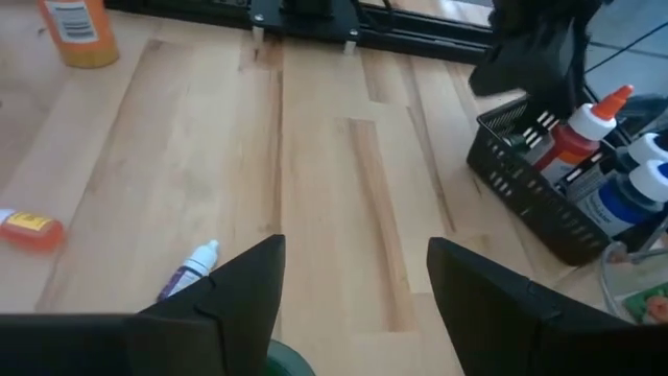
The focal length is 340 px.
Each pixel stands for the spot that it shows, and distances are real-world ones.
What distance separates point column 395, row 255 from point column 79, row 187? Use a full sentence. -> Measured point to point, point column 395, row 255 and point column 79, row 187 are 23.2 centimeters apart.
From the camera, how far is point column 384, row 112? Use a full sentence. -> The photo places point column 384, row 112 at a depth of 35.4 centimeters.
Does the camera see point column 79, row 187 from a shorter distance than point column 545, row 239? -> yes
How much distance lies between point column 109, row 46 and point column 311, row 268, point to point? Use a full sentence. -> The distance from point column 109, row 46 to point column 311, row 268 is 26.8 centimeters.
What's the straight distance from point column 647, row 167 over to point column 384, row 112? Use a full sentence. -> As the crow flies, point column 647, row 167 to point column 384, row 112 is 21.4 centimeters.
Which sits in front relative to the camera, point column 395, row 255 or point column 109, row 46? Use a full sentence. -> From the camera's viewpoint, the closer of point column 395, row 255 and point column 109, row 46 is point column 395, row 255.
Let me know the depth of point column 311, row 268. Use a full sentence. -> From the lens, point column 311, row 268 is about 23.8 centimeters away.
